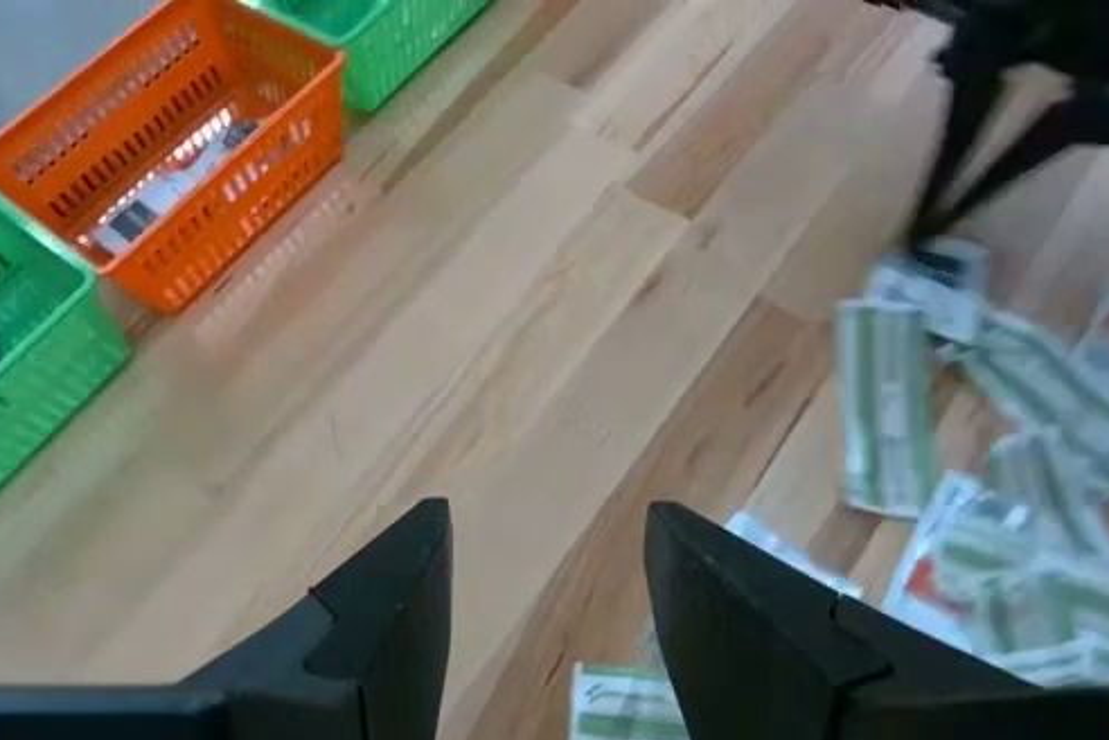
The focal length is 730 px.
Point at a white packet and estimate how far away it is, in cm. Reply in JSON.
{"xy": [882, 346], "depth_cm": 30.2}
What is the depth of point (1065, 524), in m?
0.262
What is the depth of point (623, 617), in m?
0.268
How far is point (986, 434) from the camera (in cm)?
28.2
